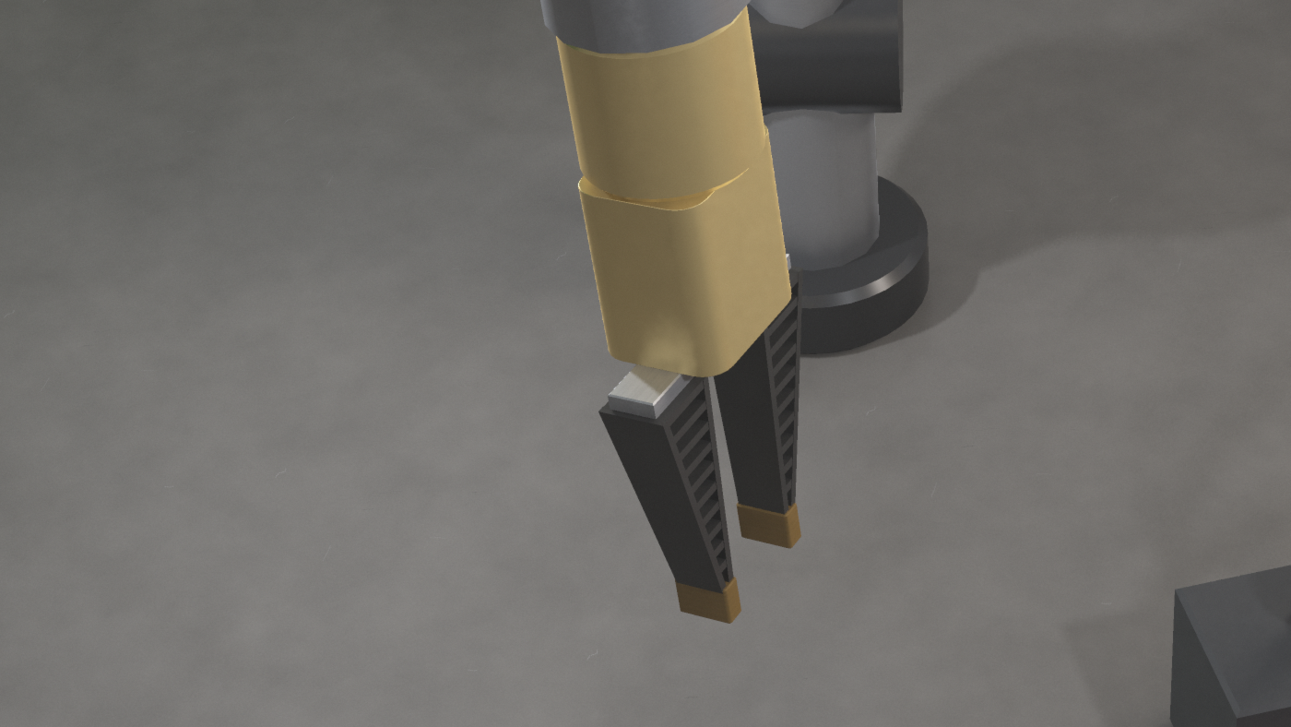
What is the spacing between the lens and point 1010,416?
4.805ft

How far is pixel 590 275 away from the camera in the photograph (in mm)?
1563

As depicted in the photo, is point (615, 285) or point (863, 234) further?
point (863, 234)

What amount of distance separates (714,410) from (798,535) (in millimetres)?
402

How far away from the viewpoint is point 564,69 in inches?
37.70

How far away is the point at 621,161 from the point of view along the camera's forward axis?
0.958 meters

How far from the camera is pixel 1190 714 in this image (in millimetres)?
1284

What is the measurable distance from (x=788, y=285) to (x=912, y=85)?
0.654m

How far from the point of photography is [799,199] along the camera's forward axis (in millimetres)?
1472

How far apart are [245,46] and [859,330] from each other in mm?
415

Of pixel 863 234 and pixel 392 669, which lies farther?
pixel 863 234

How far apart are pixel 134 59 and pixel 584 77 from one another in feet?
2.702

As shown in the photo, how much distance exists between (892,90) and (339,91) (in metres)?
0.381

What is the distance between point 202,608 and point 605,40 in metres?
0.551

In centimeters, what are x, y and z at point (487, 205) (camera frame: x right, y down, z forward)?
(-7.8, -7.8, 161.0)

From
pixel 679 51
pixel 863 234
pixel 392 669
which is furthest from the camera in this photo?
pixel 863 234

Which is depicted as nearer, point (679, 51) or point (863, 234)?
point (679, 51)

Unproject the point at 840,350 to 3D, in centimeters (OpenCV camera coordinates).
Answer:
(8.9, -0.6, 150.1)

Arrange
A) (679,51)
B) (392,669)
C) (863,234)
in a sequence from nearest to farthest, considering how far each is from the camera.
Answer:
(679,51)
(392,669)
(863,234)

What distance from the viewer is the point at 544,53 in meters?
1.703

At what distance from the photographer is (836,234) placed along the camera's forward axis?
1486 millimetres

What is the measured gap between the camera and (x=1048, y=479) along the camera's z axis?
143.2 centimetres

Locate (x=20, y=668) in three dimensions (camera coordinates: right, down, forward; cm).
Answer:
(-26.6, 13.0, 139.5)
